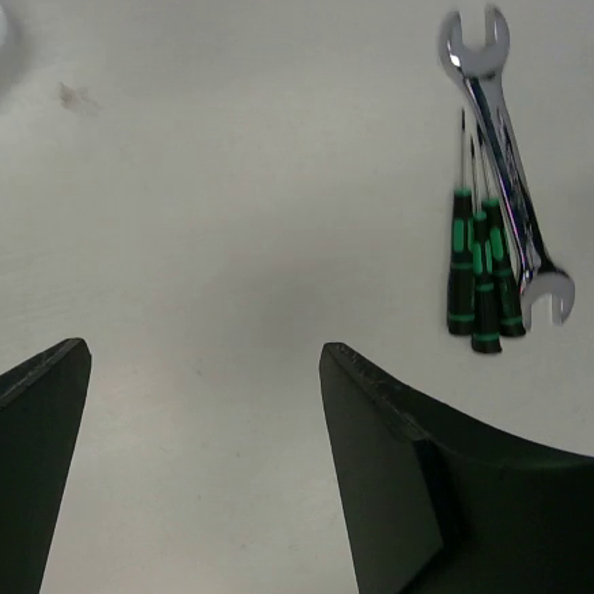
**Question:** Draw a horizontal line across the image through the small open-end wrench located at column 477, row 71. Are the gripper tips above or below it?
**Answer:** below

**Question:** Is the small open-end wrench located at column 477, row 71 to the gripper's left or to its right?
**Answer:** right

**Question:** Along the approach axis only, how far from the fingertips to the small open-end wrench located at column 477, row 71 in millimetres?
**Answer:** 230 millimeters

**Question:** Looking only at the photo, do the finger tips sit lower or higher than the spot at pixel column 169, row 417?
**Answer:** higher

